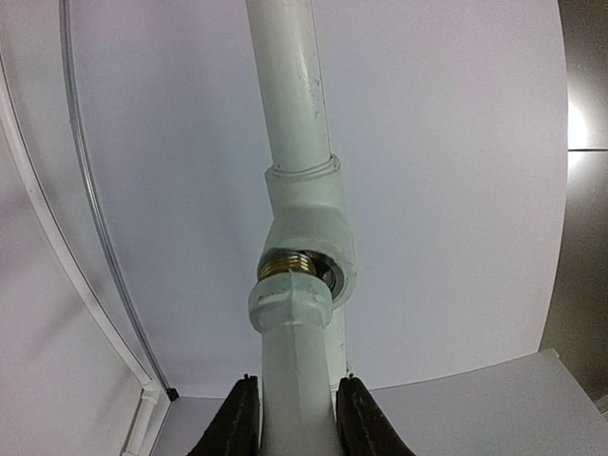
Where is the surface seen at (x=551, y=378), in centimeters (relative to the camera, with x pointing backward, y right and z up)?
(-55.6, 60.2, -35.5)

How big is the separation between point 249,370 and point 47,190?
0.534 metres

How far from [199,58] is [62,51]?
10.36 inches

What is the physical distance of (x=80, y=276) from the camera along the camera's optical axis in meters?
0.452

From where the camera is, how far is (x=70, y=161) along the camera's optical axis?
0.454 metres

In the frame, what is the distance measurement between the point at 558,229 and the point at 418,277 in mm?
335

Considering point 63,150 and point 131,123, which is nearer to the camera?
point 63,150

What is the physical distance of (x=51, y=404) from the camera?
0.324m

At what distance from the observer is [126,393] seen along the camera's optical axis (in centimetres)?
51.1

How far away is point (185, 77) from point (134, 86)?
3.78 inches

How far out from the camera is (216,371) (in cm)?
67.5

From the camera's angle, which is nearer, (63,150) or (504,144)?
(63,150)

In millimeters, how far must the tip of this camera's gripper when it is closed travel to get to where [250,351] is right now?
601

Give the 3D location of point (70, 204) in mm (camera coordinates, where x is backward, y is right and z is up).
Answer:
(-449, -371, 39)

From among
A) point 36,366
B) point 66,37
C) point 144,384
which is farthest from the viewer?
point 144,384

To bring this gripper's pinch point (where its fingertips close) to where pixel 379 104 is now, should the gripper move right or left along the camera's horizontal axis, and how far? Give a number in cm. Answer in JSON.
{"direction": "right", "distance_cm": 12.7}

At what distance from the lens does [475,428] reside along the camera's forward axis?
1.710ft

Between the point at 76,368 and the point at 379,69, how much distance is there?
66.7 cm

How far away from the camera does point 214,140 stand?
19.88 inches

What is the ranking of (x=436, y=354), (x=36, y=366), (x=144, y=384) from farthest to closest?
1. (x=436, y=354)
2. (x=144, y=384)
3. (x=36, y=366)

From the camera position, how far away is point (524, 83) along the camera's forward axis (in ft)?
1.473

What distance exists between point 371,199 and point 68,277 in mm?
509

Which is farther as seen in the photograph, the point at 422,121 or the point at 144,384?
the point at 144,384

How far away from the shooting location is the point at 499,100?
0.464 m

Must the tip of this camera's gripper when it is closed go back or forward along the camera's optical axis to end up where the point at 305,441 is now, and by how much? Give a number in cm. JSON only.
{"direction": "back", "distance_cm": 2.7}

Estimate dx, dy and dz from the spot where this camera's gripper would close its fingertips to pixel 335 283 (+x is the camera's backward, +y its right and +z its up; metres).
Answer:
(-0.034, 0.013, 0.029)

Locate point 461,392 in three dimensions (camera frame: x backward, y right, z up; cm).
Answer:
(-62.0, 37.4, -37.5)
